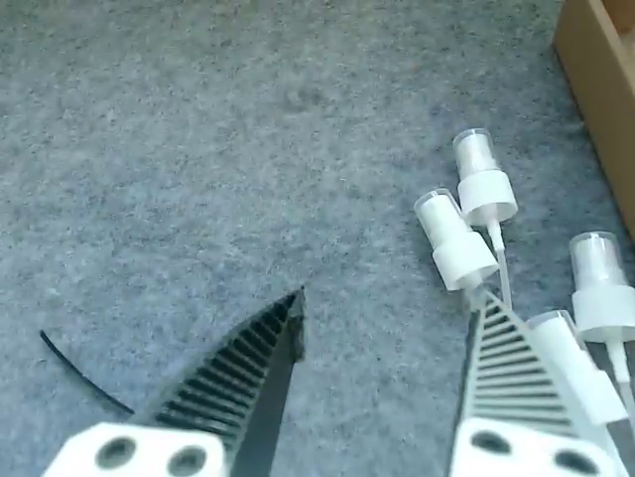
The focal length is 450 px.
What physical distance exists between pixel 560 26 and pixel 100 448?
0.27 metres

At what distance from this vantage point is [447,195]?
0.20m

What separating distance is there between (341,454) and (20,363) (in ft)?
0.50

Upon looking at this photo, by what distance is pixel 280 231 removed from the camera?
0.22 meters

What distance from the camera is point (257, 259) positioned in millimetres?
215

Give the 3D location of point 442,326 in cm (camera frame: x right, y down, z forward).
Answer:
(5.3, 3.8, 19.0)

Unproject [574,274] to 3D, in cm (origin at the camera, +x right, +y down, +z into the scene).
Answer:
(10.6, 1.5, 18.5)

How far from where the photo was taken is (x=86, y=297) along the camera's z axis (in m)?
0.22

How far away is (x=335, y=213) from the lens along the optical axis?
22.0 centimetres

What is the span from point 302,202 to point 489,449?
0.16 m

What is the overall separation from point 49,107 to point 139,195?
0.10 m

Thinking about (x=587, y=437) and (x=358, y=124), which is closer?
(x=587, y=437)

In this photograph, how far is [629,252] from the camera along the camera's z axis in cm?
19.3

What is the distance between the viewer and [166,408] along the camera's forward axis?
8.7cm

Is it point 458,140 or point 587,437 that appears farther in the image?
point 458,140

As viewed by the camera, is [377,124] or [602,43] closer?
[602,43]

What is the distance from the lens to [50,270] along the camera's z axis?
228mm
